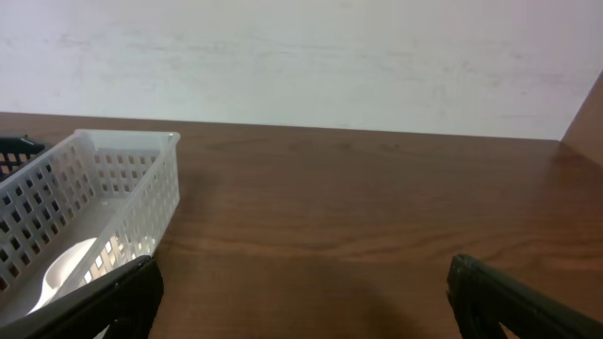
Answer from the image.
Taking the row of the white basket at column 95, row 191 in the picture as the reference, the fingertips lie below it.
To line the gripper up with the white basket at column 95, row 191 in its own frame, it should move 25.8 cm left and 11.5 cm down.
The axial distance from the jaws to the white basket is 26.2 cm.
